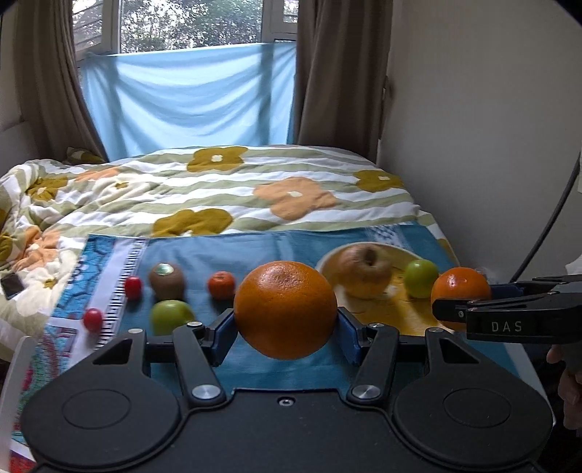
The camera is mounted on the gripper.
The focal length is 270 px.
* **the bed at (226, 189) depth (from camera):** 37.8 inches
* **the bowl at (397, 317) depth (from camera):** 13.2 inches
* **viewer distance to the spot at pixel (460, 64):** 28.2 inches
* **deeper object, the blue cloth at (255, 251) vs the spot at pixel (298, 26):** the spot at pixel (298, 26)
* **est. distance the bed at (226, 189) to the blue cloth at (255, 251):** 23.8 inches
